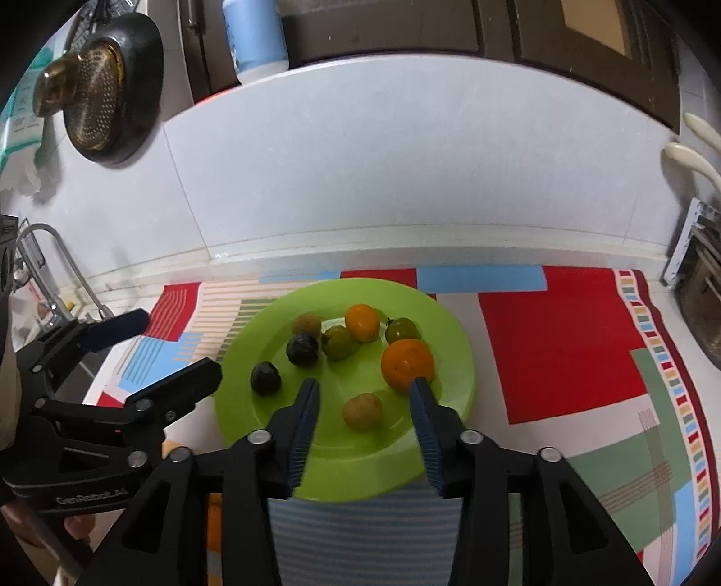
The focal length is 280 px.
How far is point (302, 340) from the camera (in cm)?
23.0
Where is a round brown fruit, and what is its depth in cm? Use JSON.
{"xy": [361, 410], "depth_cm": 17.7}
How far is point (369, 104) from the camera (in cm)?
20.5
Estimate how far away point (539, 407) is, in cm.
18.4
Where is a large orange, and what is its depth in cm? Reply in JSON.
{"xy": [406, 363], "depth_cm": 19.2}
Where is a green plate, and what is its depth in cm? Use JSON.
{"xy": [342, 455], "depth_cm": 17.3}
